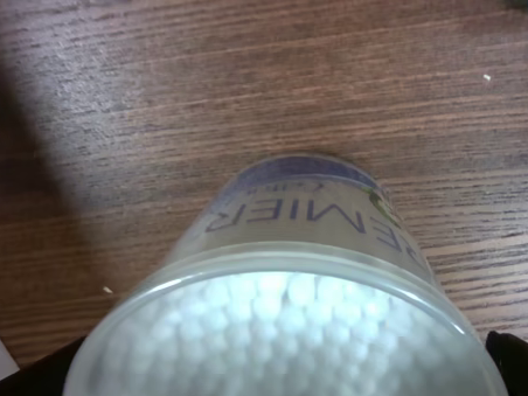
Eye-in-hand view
**Question:** how far left or right do the fingers have to go to be in line with the container at column 292, row 321
Answer in centimeters. Format: JSON Positive means right.
**Answer:** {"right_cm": -0.3}

**Question:** Before grasping, in my camera's picture, do I need to go up or down to point straight at the container at column 292, row 321? Format: JSON
**Answer:** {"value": "up"}

